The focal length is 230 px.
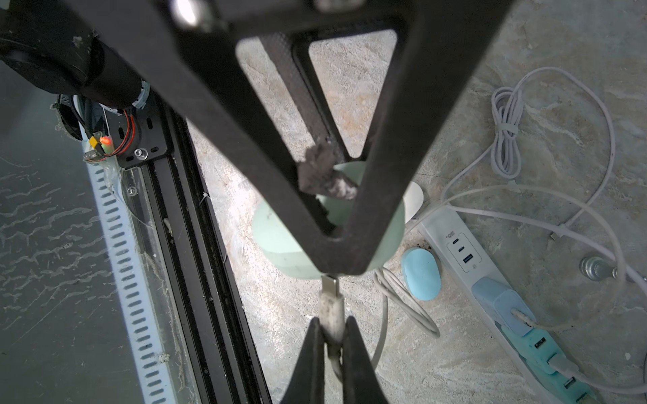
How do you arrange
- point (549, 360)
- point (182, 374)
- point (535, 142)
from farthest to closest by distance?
point (535, 142) → point (182, 374) → point (549, 360)

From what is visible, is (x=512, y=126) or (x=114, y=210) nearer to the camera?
(x=512, y=126)

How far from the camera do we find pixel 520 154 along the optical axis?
0.313m

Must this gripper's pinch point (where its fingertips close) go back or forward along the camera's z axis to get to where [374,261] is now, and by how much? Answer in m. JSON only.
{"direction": "back", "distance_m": 0.021}

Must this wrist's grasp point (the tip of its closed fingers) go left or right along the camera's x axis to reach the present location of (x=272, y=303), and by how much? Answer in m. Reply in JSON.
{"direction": "left", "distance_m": 0.077}

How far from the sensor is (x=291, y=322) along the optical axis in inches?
11.90

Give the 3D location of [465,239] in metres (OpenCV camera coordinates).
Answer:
(0.166, 0.045, 0.278)

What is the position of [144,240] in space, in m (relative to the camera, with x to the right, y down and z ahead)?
(-0.256, 0.053, 0.313)

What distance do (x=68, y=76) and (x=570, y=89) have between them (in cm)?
62.7

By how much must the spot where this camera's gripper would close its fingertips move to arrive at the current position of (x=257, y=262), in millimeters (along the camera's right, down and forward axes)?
(-98, 29, 214)

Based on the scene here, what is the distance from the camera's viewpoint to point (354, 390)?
0.061m

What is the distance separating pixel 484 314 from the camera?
0.901ft

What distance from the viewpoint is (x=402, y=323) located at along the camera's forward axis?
0.989 ft

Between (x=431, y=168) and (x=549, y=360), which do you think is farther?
(x=431, y=168)

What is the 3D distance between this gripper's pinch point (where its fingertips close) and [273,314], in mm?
240

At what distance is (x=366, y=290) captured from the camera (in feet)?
0.999

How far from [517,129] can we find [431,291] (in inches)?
9.02

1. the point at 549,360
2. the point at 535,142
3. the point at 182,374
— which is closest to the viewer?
the point at 549,360

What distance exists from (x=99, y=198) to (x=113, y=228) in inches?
1.80

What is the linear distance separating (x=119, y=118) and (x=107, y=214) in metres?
0.127

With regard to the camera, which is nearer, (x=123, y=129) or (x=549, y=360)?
(x=549, y=360)

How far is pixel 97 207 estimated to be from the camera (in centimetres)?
31.9

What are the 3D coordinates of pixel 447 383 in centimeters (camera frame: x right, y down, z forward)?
(15.5, 22.5, 29.7)

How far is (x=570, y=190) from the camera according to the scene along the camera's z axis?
1.023 feet

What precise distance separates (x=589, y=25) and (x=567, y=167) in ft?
0.658

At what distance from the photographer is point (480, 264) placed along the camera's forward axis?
0.275 meters

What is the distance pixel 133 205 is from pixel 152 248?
0.064m
